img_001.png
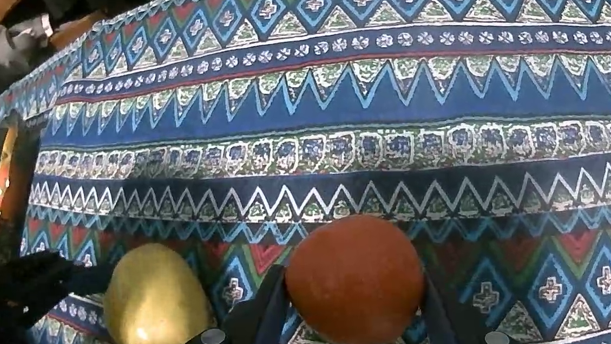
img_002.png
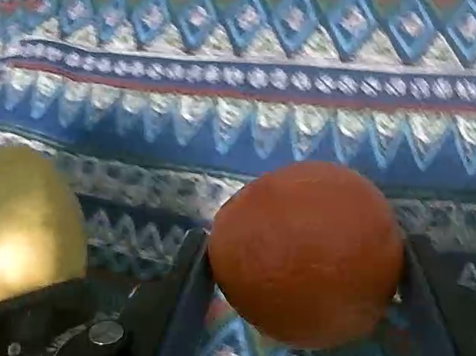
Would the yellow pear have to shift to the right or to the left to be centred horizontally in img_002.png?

Right.

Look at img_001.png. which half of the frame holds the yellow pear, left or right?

Left.

